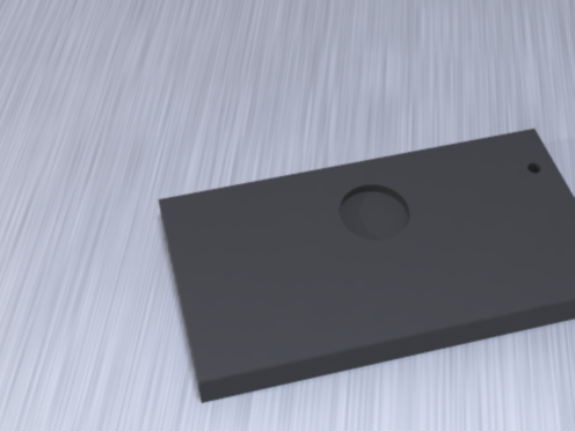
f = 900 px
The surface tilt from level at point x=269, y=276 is 0 deg.
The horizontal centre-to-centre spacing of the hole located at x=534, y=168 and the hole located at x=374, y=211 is 6.8 centimetres.
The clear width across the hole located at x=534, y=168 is 0.5 centimetres.
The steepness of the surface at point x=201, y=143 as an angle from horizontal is 0 deg.
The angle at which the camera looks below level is 52 deg.
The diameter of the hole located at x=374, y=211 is 2.7 centimetres.
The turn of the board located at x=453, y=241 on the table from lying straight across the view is 15 deg.
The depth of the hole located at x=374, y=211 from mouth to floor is 0.4 centimetres.
